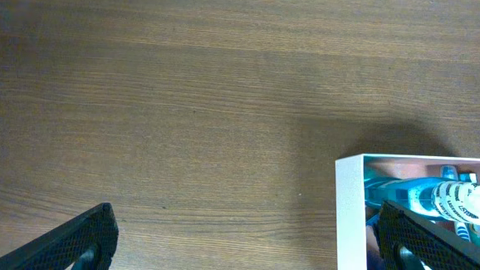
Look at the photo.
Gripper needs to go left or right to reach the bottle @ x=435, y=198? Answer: Right.
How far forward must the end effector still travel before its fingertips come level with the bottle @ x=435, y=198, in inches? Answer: 4 inches.
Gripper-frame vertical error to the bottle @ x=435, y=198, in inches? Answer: Down by 4 inches.
